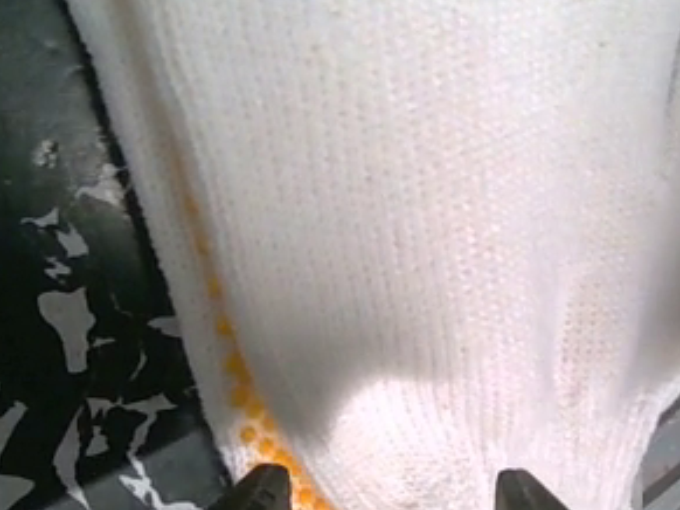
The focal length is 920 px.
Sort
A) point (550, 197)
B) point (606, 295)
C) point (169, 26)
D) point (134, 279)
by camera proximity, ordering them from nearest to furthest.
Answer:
point (169, 26) < point (134, 279) < point (550, 197) < point (606, 295)

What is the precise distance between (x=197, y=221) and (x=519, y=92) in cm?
5.9

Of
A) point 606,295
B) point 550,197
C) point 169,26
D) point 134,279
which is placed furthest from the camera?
point 606,295

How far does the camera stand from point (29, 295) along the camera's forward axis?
13.5 cm

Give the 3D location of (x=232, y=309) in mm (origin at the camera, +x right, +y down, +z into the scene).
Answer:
(-16, 9, 143)

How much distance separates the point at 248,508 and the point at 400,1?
74 mm

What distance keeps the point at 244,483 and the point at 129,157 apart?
49 mm

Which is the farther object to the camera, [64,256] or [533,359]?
[533,359]

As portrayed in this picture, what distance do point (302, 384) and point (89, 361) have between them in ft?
0.111

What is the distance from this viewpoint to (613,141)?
0.176 m

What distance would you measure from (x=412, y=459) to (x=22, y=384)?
71 millimetres

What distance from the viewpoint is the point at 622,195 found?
18.4 centimetres

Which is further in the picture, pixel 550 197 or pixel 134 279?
pixel 550 197

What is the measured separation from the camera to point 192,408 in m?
0.158

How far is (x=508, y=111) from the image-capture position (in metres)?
0.155

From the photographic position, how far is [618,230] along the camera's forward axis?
0.187 metres

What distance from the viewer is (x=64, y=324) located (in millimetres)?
139

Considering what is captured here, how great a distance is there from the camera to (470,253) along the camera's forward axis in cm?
15.7

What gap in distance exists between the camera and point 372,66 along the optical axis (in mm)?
137

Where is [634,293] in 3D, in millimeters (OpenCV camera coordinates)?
(63, 8, 194)

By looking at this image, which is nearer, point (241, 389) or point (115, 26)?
point (115, 26)

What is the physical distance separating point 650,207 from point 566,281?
0.087 ft

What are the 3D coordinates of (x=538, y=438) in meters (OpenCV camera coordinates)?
(0.041, 0.038, 0.186)
